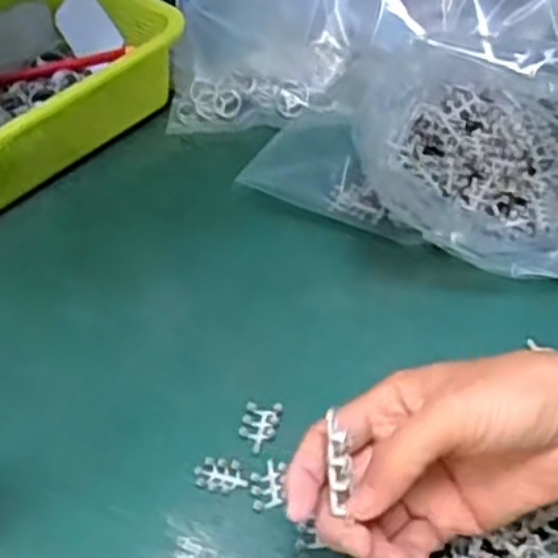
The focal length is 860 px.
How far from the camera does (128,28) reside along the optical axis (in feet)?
2.311

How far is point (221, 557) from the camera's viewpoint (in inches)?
16.20

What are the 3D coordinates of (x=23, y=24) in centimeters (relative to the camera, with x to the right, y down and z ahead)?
(-21.6, -21.6, 73.7)

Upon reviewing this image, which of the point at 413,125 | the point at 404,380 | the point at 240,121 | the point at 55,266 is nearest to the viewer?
the point at 404,380

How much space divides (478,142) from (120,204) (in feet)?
0.870

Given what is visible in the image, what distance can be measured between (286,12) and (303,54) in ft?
0.233

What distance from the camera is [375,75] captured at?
25.49 inches

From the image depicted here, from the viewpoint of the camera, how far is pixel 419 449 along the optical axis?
31.0 centimetres

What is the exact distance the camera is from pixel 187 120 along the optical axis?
67.8 cm

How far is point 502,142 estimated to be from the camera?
0.520m

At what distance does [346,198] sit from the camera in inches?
22.75

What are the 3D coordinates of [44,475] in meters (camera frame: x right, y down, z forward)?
(-0.124, 0.104, 0.467)

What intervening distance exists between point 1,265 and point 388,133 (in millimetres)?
281

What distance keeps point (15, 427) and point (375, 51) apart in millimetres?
379

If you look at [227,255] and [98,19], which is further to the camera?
[98,19]

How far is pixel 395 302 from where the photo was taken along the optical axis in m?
0.523

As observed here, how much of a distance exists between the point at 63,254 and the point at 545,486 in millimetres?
391

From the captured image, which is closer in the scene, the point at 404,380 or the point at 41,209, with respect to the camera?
the point at 404,380

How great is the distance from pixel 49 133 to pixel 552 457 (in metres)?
0.455

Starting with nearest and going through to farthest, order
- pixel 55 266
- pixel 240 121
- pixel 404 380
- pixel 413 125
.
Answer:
pixel 404 380, pixel 413 125, pixel 55 266, pixel 240 121

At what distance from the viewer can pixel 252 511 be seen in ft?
1.391

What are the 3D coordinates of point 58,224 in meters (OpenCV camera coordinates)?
(-0.158, -0.040, 0.629)
